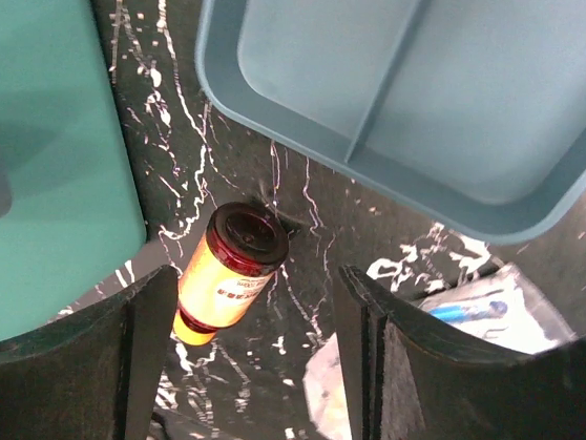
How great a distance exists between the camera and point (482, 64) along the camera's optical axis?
0.159 metres

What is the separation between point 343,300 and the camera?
0.128 m

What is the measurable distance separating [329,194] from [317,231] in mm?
24

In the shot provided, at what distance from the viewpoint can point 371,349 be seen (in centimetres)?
9.7

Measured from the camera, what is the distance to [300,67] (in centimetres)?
18.8

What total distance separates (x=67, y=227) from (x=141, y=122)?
0.074 metres

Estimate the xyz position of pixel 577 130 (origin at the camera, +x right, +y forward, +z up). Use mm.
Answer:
(105, 156, 33)

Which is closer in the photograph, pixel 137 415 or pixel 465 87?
pixel 137 415

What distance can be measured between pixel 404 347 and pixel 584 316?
157 millimetres

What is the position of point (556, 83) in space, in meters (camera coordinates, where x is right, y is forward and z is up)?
(0.095, 0.152, 0.049)

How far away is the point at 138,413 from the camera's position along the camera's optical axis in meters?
0.100

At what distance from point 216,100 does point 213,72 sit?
0.043 ft

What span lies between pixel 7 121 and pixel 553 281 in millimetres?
254

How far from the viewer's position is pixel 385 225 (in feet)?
0.679

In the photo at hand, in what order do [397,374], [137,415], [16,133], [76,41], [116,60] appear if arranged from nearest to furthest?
[397,374] → [137,415] → [16,133] → [76,41] → [116,60]

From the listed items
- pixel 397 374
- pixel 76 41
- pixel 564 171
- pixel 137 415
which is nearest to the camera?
pixel 397 374

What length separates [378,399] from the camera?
9.1cm

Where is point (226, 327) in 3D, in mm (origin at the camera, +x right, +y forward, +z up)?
(-39, 239, -62)

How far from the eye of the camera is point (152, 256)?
0.294 m

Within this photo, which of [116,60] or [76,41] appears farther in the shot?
[116,60]

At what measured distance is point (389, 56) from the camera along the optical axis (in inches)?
6.69

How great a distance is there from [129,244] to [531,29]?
238 millimetres

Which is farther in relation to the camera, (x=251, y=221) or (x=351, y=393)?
(x=251, y=221)
